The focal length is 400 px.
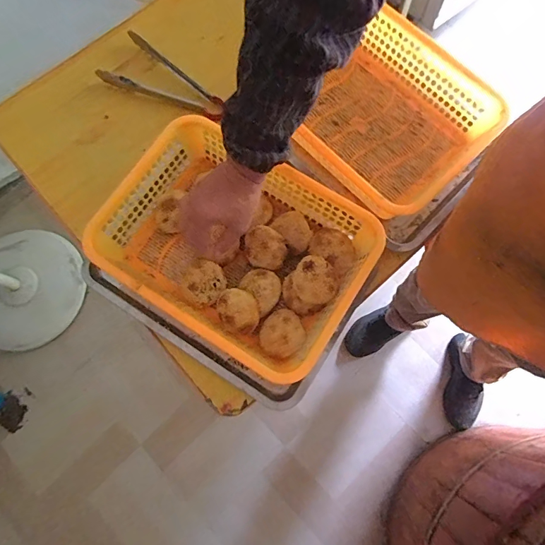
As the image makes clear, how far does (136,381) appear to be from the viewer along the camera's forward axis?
4.238 ft

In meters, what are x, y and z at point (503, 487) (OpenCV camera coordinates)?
(0.419, 0.389, 0.723)

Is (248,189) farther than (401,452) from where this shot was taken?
No

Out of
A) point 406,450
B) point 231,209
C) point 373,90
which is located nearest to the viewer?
point 231,209

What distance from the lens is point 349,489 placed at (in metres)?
1.18

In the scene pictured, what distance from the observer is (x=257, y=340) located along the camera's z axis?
579 millimetres

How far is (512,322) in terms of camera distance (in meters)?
0.58

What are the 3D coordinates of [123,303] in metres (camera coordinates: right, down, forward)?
(-0.219, 0.046, 0.589)

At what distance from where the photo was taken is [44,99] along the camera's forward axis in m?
0.70

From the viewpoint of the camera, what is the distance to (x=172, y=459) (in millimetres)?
1175

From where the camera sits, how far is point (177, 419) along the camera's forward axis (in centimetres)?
123.1

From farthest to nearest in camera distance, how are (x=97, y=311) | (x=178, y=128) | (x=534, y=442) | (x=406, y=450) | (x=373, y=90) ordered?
(x=97, y=311) > (x=406, y=450) > (x=534, y=442) > (x=373, y=90) > (x=178, y=128)

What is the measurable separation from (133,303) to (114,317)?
821mm

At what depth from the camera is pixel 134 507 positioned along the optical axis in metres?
1.14

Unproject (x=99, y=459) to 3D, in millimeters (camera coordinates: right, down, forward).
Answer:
(-519, 559, 1196)

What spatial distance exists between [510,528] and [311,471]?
2.197 feet

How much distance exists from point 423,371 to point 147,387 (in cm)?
87.6

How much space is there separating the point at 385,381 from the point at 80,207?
99.4 centimetres

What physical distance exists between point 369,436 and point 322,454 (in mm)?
154

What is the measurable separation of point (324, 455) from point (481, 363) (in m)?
0.53

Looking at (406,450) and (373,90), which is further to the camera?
(406,450)

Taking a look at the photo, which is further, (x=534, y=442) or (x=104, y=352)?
(x=104, y=352)

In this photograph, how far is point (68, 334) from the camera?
131.0cm
